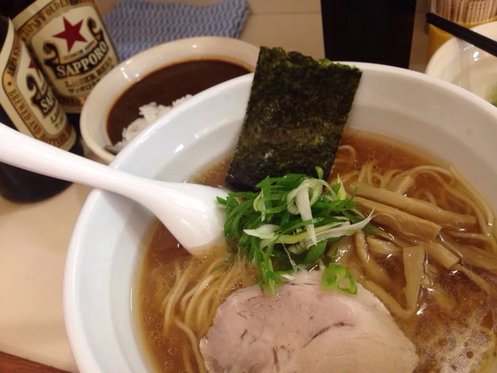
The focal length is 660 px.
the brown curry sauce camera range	16.9 in
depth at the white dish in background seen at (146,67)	16.9 in
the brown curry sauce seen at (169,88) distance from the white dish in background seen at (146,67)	0.8 in
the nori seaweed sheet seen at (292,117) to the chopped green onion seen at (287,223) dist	2.4 in
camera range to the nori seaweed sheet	13.9 in
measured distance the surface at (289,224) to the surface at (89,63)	7.0 in
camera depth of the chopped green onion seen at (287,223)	13.0 in
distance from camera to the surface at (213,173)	14.9 in
